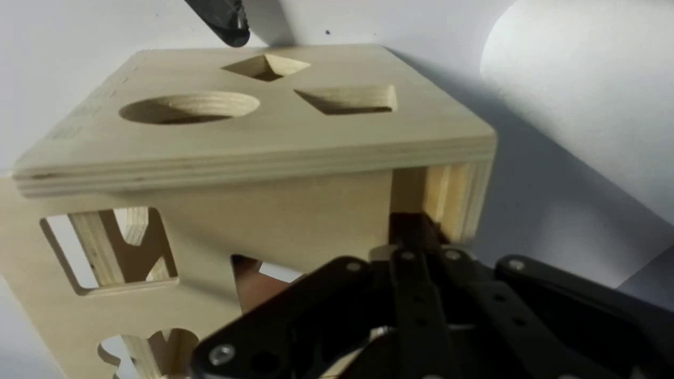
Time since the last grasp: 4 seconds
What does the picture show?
A black gripper is at a light wooden shape-sorter box with cut-out holes, on a white surface.
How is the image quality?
The image is a bit soft, but the main shapes are clear.
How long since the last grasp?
4 seconds
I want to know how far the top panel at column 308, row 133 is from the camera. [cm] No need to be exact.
12 centimeters
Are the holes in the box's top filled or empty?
Empty
